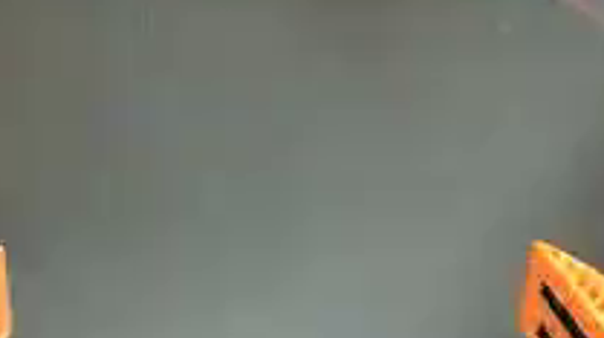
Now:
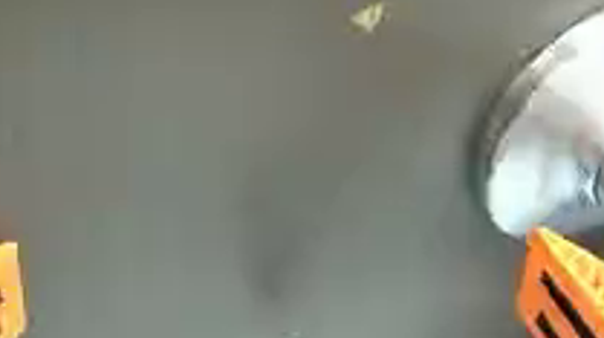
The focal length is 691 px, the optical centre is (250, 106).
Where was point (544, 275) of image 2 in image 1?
moved
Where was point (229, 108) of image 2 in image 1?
out of view
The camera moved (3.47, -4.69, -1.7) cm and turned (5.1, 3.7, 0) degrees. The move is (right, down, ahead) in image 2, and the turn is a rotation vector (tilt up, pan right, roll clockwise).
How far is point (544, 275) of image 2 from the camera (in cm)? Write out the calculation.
Same point in image 1: it moved, so can't triangulate
Depth by eye: about 17.2 cm
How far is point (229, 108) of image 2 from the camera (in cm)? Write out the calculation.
Same point in image 1: out of view, so can't triangulate
Depth by eye: about 16.3 cm
